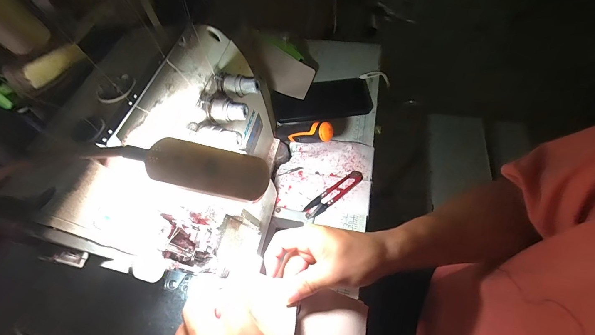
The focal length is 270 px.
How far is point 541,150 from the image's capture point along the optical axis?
0.277m

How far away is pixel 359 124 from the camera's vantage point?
0.472 meters

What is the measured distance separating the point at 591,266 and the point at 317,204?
0.902 ft

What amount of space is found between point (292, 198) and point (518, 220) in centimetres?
27.1

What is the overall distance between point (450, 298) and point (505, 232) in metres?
0.109

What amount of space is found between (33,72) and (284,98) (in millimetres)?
340

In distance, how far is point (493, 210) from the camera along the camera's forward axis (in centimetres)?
29.7

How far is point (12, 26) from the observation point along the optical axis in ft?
1.144

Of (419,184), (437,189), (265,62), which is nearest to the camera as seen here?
(265,62)

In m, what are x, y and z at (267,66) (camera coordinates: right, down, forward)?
(-0.054, -0.182, 0.489)

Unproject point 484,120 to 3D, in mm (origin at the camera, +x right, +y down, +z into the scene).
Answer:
(528, -133, 764)

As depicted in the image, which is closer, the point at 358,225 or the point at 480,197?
the point at 480,197

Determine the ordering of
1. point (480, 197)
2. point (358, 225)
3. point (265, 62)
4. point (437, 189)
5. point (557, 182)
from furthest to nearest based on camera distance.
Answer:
point (437, 189) → point (265, 62) → point (358, 225) → point (480, 197) → point (557, 182)

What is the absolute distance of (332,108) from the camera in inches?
19.18

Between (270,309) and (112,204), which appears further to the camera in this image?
(270,309)

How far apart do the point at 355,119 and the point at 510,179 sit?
24.4 centimetres

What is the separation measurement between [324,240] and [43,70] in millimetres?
289

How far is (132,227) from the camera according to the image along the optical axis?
0.192 m

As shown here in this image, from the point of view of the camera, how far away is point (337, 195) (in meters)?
0.405

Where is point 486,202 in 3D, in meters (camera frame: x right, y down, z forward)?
(0.209, 0.038, 0.300)

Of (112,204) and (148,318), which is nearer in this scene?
(112,204)

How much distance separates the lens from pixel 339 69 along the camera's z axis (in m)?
0.620

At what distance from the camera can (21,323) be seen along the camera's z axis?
0.252m
